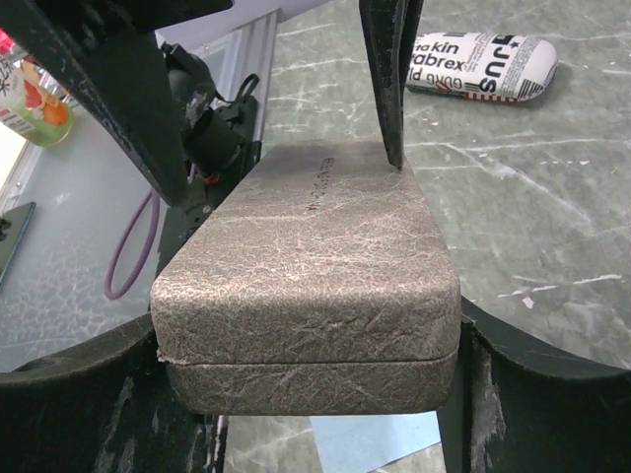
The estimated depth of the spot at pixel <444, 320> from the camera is 82 mm.
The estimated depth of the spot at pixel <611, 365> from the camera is 259 mm.
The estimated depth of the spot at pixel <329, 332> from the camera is 85 mm.
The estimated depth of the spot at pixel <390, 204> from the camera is 123 mm.
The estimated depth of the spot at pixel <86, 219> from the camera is 639 mm.
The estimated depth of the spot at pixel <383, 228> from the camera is 107 mm.
